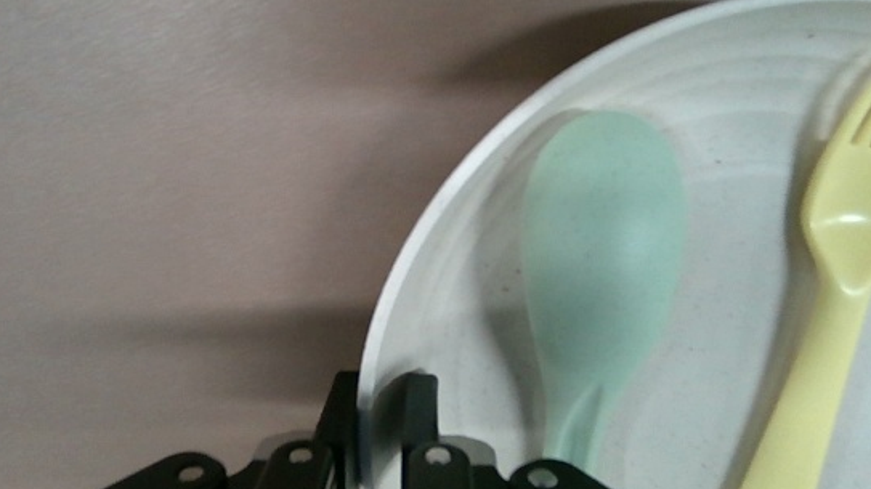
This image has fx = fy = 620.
Prompt: Bucketing x into two bins where bin 0 is the left half, which does the part of the plate near [745, 79] fall in, column 1 or column 0?
Response: column 1

Prompt: With the gripper at the image centre, which of its sides is more likely to bump the plate near [745, 79], left or right?
Response: right

